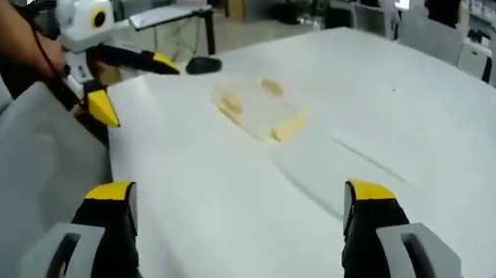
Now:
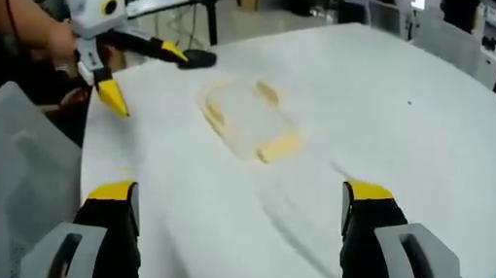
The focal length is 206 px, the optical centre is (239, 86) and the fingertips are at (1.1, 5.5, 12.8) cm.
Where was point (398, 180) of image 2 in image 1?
[394, 153]
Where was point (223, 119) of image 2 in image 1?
[240, 109]
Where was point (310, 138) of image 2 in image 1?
[314, 120]
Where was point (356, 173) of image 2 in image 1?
[359, 146]
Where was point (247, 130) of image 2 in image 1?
[260, 118]
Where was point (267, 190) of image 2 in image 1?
[284, 160]
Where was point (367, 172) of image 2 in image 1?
[366, 145]
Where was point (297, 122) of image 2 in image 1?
[301, 109]
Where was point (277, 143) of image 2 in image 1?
[286, 126]
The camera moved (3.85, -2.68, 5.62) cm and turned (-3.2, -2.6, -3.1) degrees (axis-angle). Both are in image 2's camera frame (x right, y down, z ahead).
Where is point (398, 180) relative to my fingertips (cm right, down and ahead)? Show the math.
In image 1: (394, 153)
Lens distortion: too large to triangulate
Depth ≈ 19.3 cm
Right of the camera ≈ 21.2 cm
Down from the camera ≈ 12.6 cm
From the fingertips = (right, down, depth) - fingertips = (21.2, 12.6, 19.3) - (1.1, 5.5, 12.8) = (20.1, 7.1, 6.5) cm
Between the fingers? no
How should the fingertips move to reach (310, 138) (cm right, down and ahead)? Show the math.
In image 1: (314, 120)
Lens distortion: small
With the camera's turn undone = (314, 120) rotated by (3.2, 2.6, 3.1) degrees = (322, 113)
Parallax in y = 113 - 138 = -25 px
Pixels from centre = 113 - 86 = 27 px
Depth = (focal length * move down - pixels from centre * move ahead) / parallax = (206 * (-2.68) - 27 * 5.62) / (-25) = (-552.08 - 151.74) / (-25) = -703.82 / (-25) = 28.2 cm
Right of the camera ≈ 10.4 cm
Down from the camera ≈ 7.6 cm
From the fingertips = (right, down, depth) - fingertips = (10.4, 7.6, 28.2) - (1.1, 5.5, 12.8) = (9.3, 2.1, 15.4) cm
Between the fingers? no
